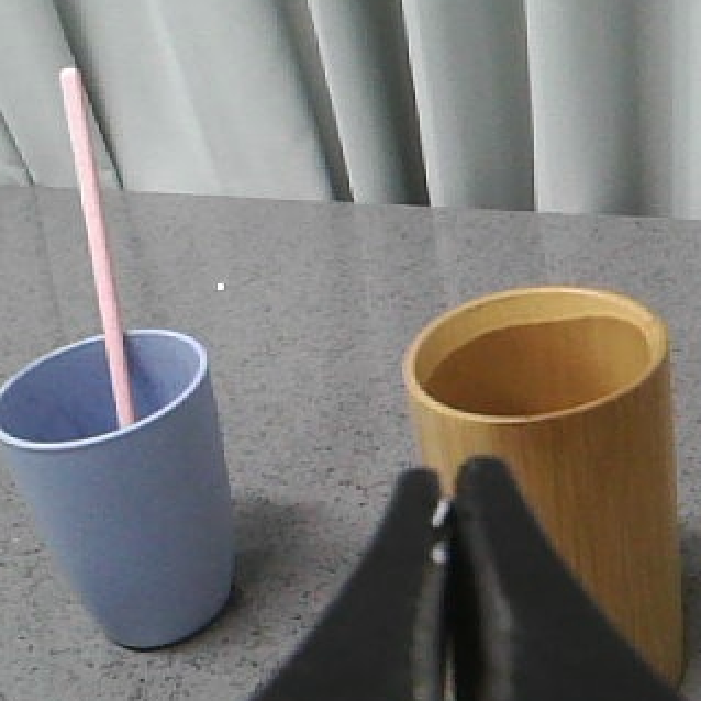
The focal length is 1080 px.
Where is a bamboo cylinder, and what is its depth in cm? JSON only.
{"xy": [548, 379], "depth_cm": 37.4}
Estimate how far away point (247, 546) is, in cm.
46.5
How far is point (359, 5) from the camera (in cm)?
74.9
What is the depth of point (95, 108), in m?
0.88
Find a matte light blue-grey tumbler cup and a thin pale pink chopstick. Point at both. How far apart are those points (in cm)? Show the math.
Matte light blue-grey tumbler cup: at (132, 504), depth ≈ 37.7 cm
Thin pale pink chopstick: at (73, 93), depth ≈ 42.0 cm
Offset in the image plane ≈ 15.3 cm
Depth offset = 42.0 - 37.7 = 4.3 cm
Straight-line distance = √(offset in the image plane² + depth offset²) = √(15.3² + 4.3²) = 15.9 cm
